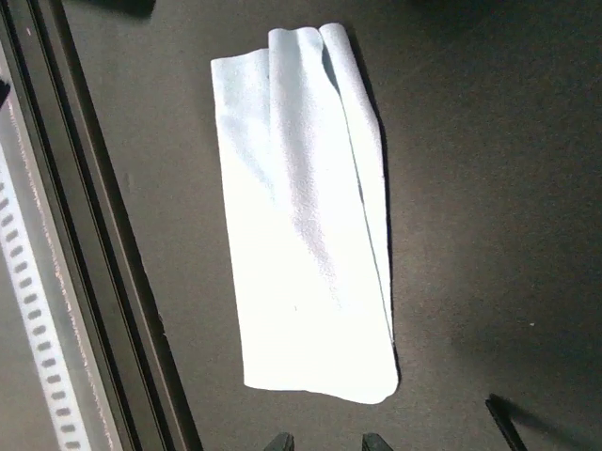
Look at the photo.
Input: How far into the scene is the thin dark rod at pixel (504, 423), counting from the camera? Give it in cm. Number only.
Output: 12.2
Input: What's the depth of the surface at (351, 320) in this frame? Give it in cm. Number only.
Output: 14.8
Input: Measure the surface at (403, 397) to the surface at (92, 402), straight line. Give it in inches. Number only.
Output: 7.8
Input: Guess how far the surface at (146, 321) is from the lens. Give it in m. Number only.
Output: 0.216
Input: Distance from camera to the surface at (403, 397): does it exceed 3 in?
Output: yes
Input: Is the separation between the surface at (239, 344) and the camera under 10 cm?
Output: no
